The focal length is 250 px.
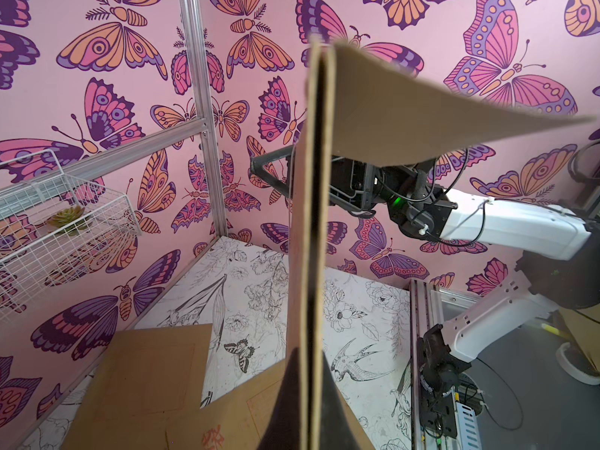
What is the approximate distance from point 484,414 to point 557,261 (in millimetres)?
399

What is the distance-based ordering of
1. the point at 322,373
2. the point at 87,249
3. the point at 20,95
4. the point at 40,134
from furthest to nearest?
the point at 87,249
the point at 40,134
the point at 20,95
the point at 322,373

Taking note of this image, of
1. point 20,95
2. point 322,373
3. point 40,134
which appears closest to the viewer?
point 322,373

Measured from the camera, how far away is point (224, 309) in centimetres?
73.8

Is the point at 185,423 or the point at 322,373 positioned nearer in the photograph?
the point at 322,373

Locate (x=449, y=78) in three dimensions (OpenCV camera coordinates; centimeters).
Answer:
(33.3, -30.5, 54.6)

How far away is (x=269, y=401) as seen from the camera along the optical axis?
562 mm

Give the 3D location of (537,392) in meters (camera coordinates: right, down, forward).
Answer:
(0.570, 0.374, 0.590)

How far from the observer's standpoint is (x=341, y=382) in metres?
0.599

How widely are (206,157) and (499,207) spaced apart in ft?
2.627

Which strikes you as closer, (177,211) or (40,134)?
(40,134)

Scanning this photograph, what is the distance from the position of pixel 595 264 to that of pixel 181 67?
921 millimetres

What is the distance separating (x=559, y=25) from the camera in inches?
17.71

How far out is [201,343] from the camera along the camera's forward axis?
65.6cm

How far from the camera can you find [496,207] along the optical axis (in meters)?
0.344

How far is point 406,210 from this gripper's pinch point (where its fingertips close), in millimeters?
285

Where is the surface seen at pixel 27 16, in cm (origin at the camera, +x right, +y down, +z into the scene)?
(-42.7, -30.7, 40.6)

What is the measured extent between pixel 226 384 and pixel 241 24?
2.686 ft

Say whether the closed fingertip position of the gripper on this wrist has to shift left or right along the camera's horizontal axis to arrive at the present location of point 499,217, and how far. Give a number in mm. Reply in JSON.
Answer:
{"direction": "right", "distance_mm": 273}

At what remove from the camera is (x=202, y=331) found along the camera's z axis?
2.233ft

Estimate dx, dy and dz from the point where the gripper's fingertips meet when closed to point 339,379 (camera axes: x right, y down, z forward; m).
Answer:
(0.090, 0.295, 0.507)

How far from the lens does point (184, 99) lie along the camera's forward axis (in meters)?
0.724

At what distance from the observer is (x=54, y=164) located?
480 millimetres

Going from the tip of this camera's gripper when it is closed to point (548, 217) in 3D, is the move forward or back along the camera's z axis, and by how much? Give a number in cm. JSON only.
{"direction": "forward", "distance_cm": 24.0}

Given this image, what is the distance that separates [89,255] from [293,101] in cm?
59.5

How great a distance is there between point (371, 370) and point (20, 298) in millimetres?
724

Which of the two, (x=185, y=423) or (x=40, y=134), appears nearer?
(x=40, y=134)
